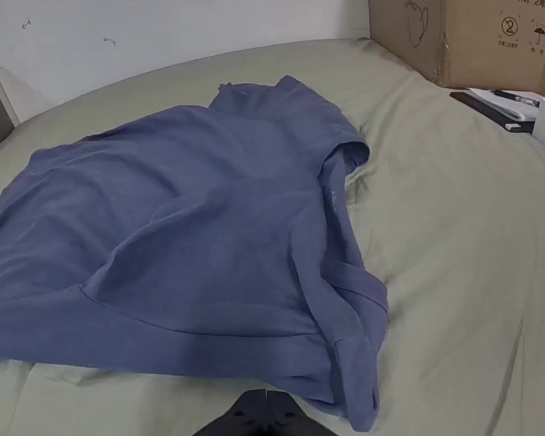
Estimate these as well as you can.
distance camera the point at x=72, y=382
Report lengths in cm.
18.2 centimetres
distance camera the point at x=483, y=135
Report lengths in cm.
38.0 centimetres
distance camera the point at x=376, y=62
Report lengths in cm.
69.4 centimetres
